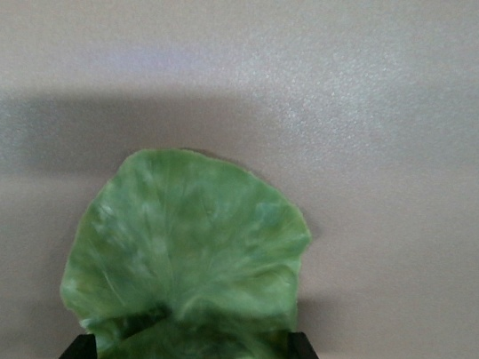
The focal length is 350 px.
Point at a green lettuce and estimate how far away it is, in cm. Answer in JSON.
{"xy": [180, 275], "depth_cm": 14.5}
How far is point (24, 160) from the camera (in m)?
0.140
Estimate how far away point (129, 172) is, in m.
0.137
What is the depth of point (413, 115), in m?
0.135
